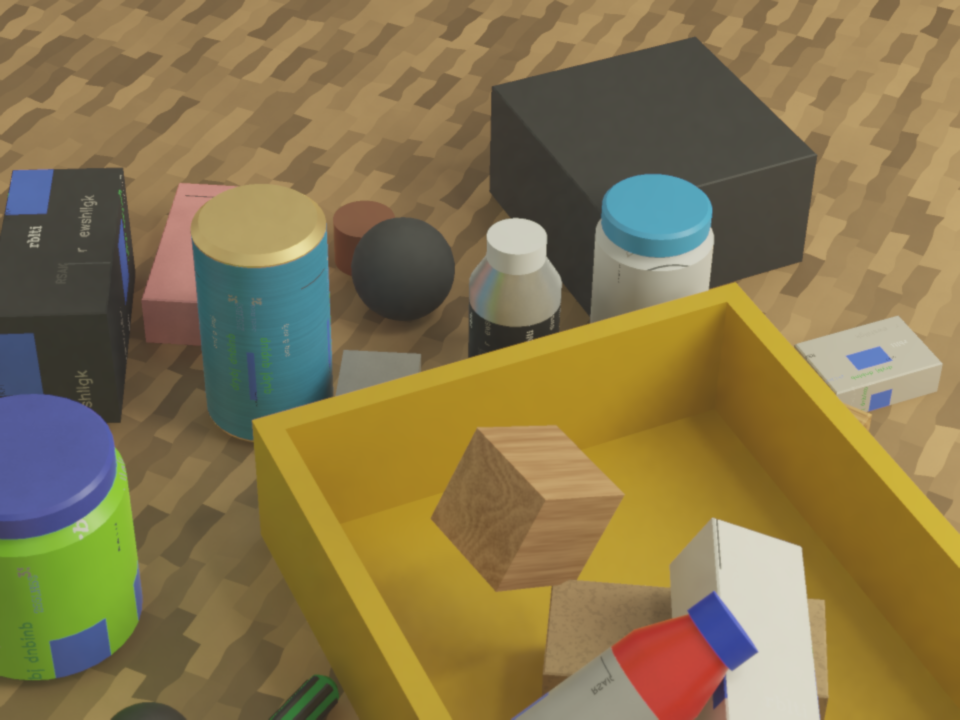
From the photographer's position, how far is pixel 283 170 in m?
1.257

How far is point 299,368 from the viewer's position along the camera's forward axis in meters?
1.041

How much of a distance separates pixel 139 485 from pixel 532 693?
0.780 feet

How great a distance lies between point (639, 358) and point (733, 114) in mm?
200

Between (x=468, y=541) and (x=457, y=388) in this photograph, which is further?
(x=457, y=388)

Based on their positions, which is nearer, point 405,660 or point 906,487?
point 405,660

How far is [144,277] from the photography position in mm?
1175

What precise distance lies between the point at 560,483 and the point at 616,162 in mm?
291

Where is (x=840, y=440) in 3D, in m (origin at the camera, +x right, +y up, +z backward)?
(0.169, -0.038, -0.974)

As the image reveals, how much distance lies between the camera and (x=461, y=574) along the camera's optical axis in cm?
99.8

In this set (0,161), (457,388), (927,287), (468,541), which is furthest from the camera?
(0,161)

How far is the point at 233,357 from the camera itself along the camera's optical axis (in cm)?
103.2

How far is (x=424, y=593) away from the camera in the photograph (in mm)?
988

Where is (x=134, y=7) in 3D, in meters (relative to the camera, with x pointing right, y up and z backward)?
(-0.232, 0.237, -1.399)

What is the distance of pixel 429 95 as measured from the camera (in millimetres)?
1322

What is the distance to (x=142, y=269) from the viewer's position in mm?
1181

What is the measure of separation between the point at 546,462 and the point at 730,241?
11.55 inches
